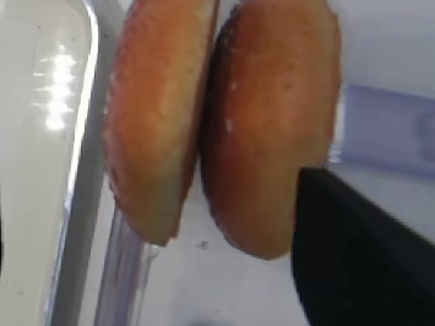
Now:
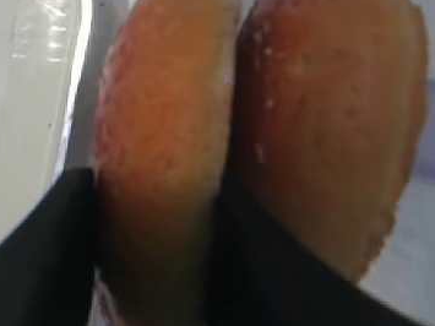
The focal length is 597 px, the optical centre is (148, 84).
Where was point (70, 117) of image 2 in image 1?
[82, 128]
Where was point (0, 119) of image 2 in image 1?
[22, 132]
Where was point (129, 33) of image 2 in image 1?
[132, 37]
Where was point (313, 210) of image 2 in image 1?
[265, 158]
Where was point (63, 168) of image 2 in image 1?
[76, 169]
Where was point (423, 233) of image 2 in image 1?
hidden
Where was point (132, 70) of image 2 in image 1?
[135, 59]
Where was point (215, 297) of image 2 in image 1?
on the gripper
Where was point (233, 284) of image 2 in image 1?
on the gripper
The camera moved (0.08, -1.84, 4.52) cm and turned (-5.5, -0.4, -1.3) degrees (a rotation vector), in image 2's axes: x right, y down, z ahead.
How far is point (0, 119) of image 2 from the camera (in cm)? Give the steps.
Match in image 1: (22, 132)
Lens distortion: small
Without the rotation = (22, 132) rotated by (5.5, 0.4, 1.3) degrees = (26, 72)
Parallax in y = 72 - 119 = -47 px
Pixels from centre = 72 - 84 = -12 px
Depth = (focal length * move down - pixels from centre * move ahead) / parallax = (597 * (-1.84) - (-12) * 4.52) / (-47) = (-1098.48 - (-54.24)) / (-47) = -1044.24 / (-47) = 22.2 cm
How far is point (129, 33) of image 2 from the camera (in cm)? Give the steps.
Match in image 1: (132, 37)
Lens distortion: small
Without the rotation = (132, 37) rotated by (5.5, 0.4, 1.3) degrees = (138, -22)
Parallax in y = -22 - 33 = -55 px
Pixels from centre = -22 - 84 = -106 px
Depth = (focal length * move down - pixels from centre * move ahead) / parallax = (597 * (-1.84) - (-106) * 4.52) / (-55) = (-1098.48 - (-479.12)) / (-55) = -619.36 / (-55) = 11.3 cm
